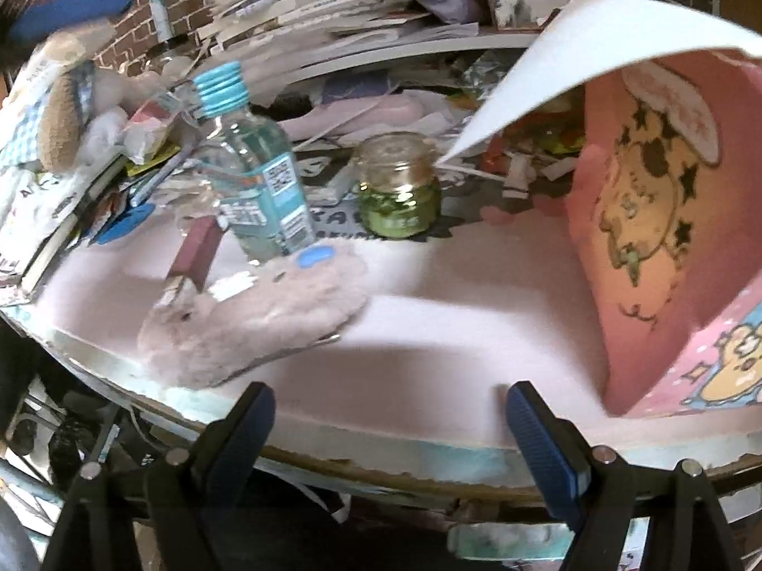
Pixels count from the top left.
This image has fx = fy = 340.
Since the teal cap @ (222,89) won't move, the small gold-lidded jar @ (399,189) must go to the left in the image to meet it.
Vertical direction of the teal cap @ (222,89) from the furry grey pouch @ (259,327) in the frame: up
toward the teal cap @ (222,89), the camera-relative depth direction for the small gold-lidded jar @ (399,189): closer
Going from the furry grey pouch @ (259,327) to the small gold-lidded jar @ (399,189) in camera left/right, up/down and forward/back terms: 5.5 cm right, 6.6 cm up and 4.4 cm forward.
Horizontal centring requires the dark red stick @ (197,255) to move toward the right.
